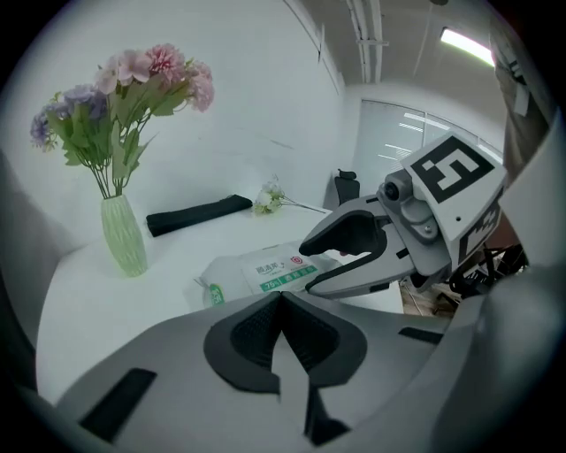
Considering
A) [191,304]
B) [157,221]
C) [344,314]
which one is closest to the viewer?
[344,314]

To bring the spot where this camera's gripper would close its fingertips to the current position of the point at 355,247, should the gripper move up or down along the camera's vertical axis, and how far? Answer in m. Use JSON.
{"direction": "up", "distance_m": 0.025}

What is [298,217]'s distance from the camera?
48.2 cm

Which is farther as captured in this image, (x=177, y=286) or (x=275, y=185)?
(x=275, y=185)

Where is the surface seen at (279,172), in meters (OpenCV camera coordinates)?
(-0.021, -0.341, 0.793)

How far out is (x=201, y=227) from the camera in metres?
0.328

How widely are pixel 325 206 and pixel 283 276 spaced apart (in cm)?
213.2

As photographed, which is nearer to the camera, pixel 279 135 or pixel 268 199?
pixel 268 199

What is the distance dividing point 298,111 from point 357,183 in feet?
4.940

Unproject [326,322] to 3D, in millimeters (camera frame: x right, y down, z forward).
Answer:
(25, 53, 63)

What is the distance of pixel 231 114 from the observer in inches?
15.88

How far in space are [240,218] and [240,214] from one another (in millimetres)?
31

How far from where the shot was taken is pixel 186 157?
0.340 meters

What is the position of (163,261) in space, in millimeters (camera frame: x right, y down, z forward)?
(-222, 65, 196)

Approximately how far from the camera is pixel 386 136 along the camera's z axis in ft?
4.528

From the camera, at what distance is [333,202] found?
85.36 inches

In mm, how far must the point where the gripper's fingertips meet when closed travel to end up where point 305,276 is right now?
55

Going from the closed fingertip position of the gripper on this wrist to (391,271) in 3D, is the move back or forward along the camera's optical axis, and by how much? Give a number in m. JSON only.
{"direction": "back", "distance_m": 0.026}

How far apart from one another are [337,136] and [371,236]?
6.677ft

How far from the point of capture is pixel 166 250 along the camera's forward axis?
0.223 metres

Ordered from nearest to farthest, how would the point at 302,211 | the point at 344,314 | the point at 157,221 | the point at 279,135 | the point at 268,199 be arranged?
1. the point at 344,314
2. the point at 157,221
3. the point at 268,199
4. the point at 302,211
5. the point at 279,135

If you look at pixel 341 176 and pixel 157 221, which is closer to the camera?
pixel 157 221

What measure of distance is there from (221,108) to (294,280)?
58.0 centimetres

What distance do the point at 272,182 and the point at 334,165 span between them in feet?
5.875

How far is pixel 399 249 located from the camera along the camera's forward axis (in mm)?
89

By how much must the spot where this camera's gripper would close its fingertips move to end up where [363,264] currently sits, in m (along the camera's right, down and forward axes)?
(0.060, -0.022, -0.010)

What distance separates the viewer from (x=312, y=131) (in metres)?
0.987
